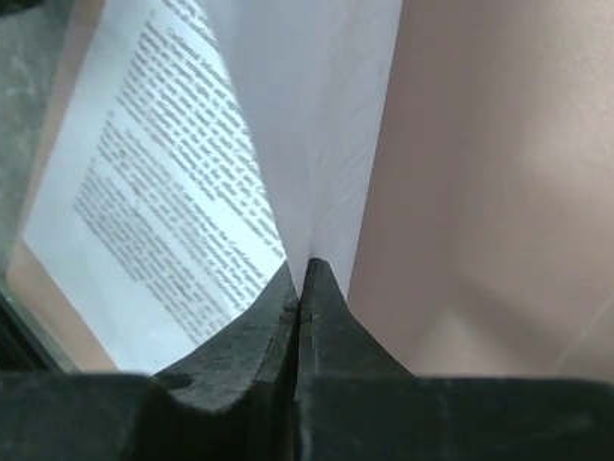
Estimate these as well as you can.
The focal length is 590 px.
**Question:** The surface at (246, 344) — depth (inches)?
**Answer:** 3.6 inches

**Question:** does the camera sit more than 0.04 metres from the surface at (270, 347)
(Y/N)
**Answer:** Y

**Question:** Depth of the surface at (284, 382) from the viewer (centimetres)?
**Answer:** 8.0 centimetres

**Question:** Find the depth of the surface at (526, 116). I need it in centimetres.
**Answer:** 15.3 centimetres

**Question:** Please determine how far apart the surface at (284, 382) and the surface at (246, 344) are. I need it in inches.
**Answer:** 0.5 inches

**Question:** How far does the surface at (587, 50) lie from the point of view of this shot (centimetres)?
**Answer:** 14.2 centimetres

